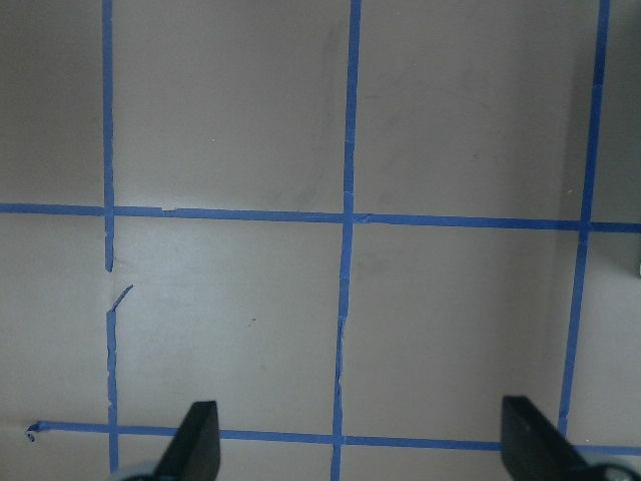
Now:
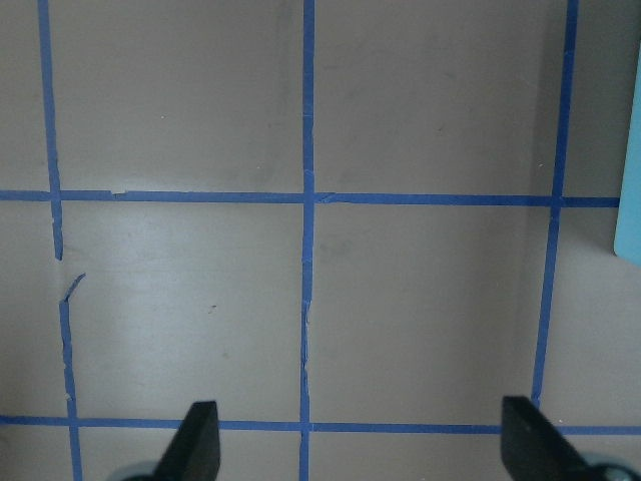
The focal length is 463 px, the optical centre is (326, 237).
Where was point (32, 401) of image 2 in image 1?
[75, 407]
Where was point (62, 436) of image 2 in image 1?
[102, 443]
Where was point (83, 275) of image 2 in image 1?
[131, 286]
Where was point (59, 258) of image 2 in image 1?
[109, 269]
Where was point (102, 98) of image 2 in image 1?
[158, 121]
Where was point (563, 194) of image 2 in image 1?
[591, 219]
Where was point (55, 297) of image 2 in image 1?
[104, 306]
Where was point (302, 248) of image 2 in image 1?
[340, 265]
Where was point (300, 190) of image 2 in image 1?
[340, 211]
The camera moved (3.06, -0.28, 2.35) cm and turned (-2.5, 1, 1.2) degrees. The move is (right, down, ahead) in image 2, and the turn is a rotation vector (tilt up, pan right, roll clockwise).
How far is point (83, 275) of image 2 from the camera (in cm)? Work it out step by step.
Match in image 1: (131, 286)
Lens distortion: small
With the camera's turn undone = (131, 286) rotated by (2.5, -1, -1.2) degrees = (123, 270)
Disparity in x = 123 - 83 = 40 px
Pixels from centre = 123 - 326 = -203 px
Depth = (focal length · move right - pixels from centre · move ahead) / disparity = (463 · 3.06 - (-203) · 2.35) / 40 = (1416.78 - (-477.05)) / 40 = 1893.83 / 40 = 47.3 cm
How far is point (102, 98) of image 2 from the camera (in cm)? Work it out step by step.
Match in image 1: (158, 121)
Lens distortion: small
With the camera's turn undone = (158, 121) rotated by (2.5, -1, -1.2) degrees = (144, 102)
Disparity in x = 144 - 102 = 42 px
Pixels from centre = 144 - 326 = -182 px
Depth = (focal length · move right - pixels from centre · move ahead) / disparity = (463 · 3.06 - (-182) · 2.35) / 42 = (1416.78 - (-427.7)) / 42 = 1844.48 / 42 = 43.9 cm
